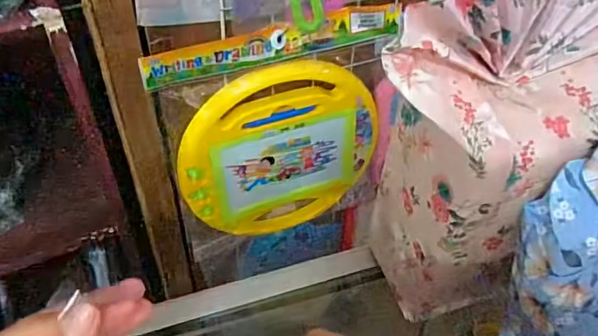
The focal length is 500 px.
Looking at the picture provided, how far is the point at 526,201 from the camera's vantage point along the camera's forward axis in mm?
329

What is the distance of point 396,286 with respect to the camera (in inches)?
17.36

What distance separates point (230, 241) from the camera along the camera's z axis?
0.776m

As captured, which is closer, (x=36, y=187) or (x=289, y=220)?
(x=36, y=187)

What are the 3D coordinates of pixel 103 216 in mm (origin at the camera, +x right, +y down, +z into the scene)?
(-295, 73, 748)

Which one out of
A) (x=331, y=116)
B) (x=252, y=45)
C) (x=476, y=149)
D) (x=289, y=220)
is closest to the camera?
(x=476, y=149)

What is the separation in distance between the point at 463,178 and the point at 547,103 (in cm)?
7.4

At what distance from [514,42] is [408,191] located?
12.8 centimetres

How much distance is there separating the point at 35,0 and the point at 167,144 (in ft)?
0.743

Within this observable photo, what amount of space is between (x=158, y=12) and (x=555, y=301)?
1.408 ft

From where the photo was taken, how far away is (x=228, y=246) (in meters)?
0.780

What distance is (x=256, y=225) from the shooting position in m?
0.772

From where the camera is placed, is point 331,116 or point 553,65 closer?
point 553,65

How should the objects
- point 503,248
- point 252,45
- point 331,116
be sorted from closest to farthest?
point 503,248 → point 252,45 → point 331,116

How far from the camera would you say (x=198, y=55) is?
0.546 meters

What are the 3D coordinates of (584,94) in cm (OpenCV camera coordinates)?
(18.1, -4.7, 32.4)

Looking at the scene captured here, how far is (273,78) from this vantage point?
0.609 meters

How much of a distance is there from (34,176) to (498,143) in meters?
0.631

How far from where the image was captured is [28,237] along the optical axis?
2.259 ft

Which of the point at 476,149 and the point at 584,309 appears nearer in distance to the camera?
the point at 476,149

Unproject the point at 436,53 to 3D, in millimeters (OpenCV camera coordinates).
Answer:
(76, -64, 280)

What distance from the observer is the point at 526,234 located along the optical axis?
1.087 ft

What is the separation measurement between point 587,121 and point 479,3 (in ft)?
0.347
